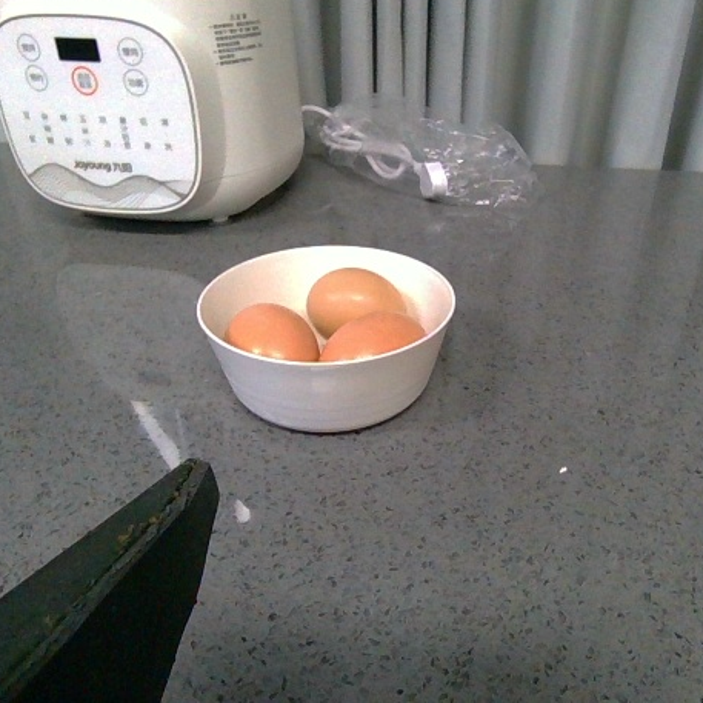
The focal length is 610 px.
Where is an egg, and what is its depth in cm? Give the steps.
Pixel: (268, 329)
Edge pixels: (231, 320), (318, 342)
Span in the image = √((318 − 231)² + (342 − 320)²) = 90 px
Physical span ≈ 4.0 cm
Depth = focal length × physical span ÷ span in the image = 610 × 4.0 ÷ 90 = 27.1 cm
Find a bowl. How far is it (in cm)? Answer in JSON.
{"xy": [302, 396], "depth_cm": 25.0}
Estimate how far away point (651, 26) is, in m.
0.620
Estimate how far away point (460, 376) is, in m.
0.316
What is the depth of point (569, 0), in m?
0.606
